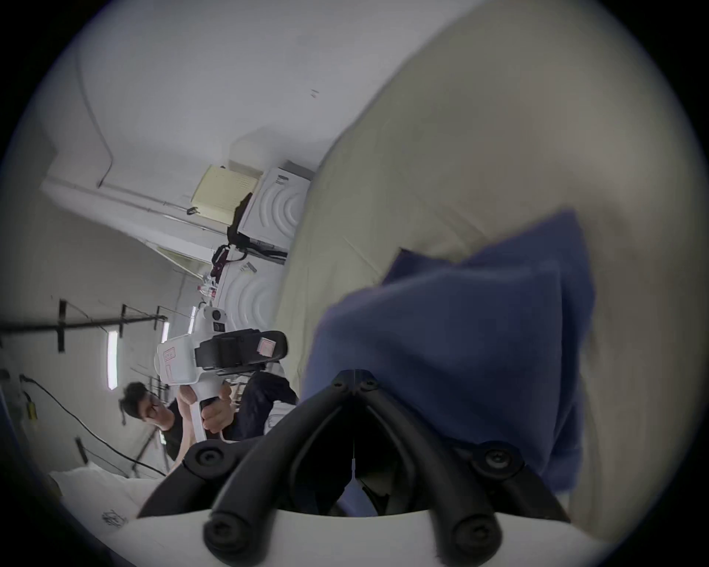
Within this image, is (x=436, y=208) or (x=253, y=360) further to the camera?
(x=253, y=360)

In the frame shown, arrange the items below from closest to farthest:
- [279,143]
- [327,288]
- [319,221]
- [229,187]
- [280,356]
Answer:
[280,356]
[327,288]
[319,221]
[279,143]
[229,187]

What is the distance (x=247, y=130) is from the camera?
3.418 feet

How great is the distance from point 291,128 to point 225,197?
0.707 m

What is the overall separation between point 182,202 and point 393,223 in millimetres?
2464

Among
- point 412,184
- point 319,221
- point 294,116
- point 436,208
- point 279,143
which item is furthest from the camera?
point 279,143

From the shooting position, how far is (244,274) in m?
1.091

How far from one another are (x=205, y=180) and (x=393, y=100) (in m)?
1.572

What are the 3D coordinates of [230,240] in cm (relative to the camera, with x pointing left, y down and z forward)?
(76.3, -26.5, 112.9)

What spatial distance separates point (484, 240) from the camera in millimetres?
111

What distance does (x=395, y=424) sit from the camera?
0.062 m

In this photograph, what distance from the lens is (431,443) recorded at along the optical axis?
0.165ft

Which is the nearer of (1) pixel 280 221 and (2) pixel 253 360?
(2) pixel 253 360

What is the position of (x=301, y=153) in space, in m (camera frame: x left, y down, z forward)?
(0.370, -0.913, 1.260)

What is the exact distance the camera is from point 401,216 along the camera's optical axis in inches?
8.01

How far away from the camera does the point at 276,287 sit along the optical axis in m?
1.168

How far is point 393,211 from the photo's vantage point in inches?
8.66

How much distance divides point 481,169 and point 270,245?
1263 millimetres

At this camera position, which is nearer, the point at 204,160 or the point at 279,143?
the point at 279,143

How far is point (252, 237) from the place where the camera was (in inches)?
44.37

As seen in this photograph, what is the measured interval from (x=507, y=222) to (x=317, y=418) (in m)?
0.137

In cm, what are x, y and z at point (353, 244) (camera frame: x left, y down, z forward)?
(0.2, -5.8, 30.1)

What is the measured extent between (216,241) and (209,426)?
6.802ft
